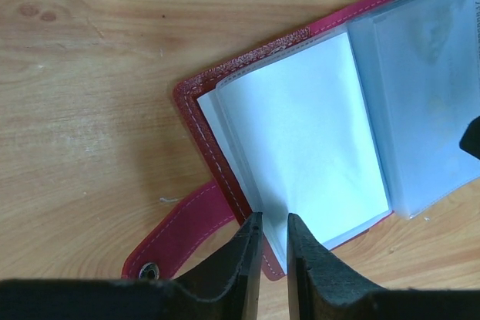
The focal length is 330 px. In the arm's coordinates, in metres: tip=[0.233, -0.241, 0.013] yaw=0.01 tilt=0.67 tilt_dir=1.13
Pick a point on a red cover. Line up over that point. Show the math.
Red cover: pixel (165, 248)
Where the gripper would land: (273, 219)
Gap right in the image ~ -0.047 m
Gap up in the image ~ -0.002 m
Image right, in the arm's axes = (cos(yaw), sin(yaw)) = (cos(0.01), sin(0.01)) = (1.000, 0.010)
Image up, in the arm's axes = (-sin(yaw), cos(yaw)) = (-0.010, 1.000)
Move = gap right * image right + gap up * image up = -0.047 * (1.000, 0.010) + (-0.002) * (-0.010, 1.000) = (-0.047, -0.002) m
New position = tip + move = (0.233, -0.241) + (-0.047, -0.002) = (0.186, -0.243) m
Distance to move = sqrt((-0.047)**2 + (-0.002)**2) = 0.047 m
Lined up already (within 0.02 m)? 0.047 >= 0.02, so no
